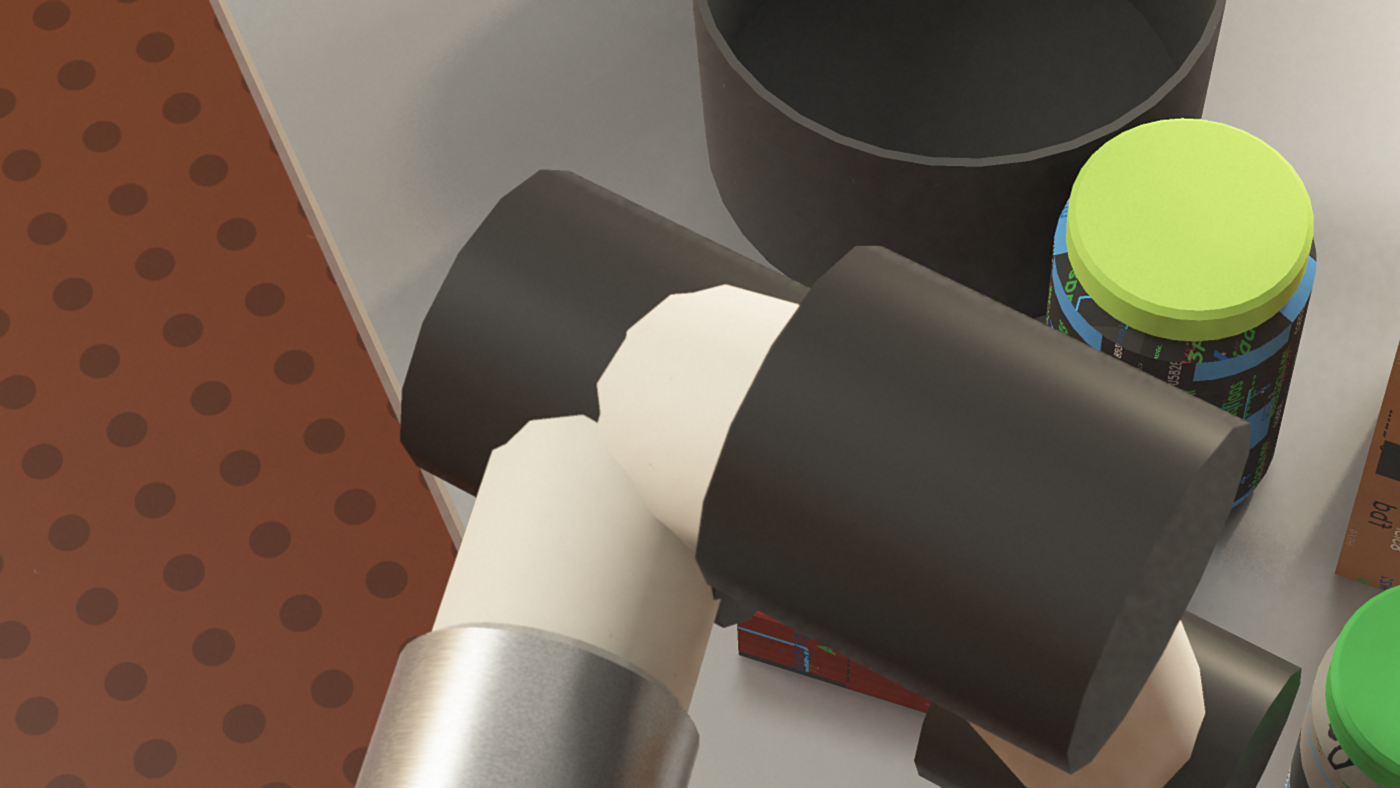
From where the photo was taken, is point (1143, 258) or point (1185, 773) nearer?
point (1185, 773)

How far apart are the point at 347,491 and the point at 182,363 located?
0.142 metres

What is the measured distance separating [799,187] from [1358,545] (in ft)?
0.668

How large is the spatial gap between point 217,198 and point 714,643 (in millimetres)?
1146

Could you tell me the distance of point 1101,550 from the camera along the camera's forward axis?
559mm

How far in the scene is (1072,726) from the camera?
56.9 centimetres

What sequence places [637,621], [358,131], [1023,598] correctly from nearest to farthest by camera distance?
[1023,598], [637,621], [358,131]

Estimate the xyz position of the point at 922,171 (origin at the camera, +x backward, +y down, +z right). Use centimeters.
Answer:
(-99.3, -6.7, 6.7)

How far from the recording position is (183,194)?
2102 mm

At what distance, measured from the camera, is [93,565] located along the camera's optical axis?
1.963 metres

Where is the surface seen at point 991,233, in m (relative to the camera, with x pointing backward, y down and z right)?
(-1.022, -0.050, 0.090)

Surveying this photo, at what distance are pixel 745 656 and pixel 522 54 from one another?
24.5 cm

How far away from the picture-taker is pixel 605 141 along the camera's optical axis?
111.5cm

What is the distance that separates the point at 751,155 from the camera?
1.042 m

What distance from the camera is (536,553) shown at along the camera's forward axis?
2.102 feet

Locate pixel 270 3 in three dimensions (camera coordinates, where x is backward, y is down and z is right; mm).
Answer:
(-1150, -136, -150)

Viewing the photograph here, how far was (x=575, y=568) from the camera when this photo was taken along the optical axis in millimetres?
639

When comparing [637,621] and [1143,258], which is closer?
[637,621]

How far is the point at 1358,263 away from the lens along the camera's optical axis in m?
1.080

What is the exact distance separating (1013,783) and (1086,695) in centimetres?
27.8

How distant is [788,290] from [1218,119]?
1.560ft

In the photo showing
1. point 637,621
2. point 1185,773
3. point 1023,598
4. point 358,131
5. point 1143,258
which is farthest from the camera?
point 358,131

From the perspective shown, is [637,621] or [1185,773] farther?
[1185,773]
